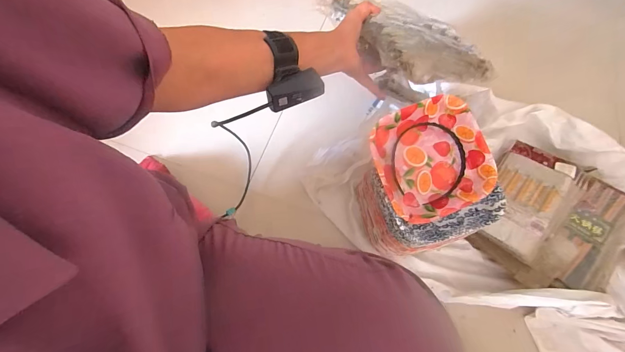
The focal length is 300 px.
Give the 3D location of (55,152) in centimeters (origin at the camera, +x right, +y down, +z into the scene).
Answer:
(-12.1, -1.1, 13.9)

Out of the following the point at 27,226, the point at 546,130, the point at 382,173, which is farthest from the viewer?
the point at 546,130

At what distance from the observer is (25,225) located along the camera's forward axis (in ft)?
0.422

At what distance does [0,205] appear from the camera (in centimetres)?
12.2

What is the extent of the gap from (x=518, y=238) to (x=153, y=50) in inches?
25.41

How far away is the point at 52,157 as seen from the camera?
0.138 meters

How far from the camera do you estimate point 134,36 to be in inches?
8.41

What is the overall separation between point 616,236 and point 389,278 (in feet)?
2.189

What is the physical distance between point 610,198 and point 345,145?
55.4cm

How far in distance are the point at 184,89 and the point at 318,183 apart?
1.294 ft

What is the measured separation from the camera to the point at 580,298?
46.7 cm

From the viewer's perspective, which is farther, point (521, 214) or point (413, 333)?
point (521, 214)

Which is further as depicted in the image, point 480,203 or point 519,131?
point 519,131

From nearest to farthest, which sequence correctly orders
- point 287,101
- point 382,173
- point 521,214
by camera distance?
point 287,101
point 382,173
point 521,214

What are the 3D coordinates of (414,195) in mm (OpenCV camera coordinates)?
(164, 31, 477)

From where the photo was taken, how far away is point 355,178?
24.54 inches

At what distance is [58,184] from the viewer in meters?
0.140

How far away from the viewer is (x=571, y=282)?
21.39 inches

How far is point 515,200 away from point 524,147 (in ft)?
0.477

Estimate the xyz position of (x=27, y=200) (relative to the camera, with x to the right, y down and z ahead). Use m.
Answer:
(-0.125, 0.011, 0.130)

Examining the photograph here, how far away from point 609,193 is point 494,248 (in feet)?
0.906

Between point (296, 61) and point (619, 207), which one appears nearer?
point (296, 61)

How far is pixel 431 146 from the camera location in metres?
0.490
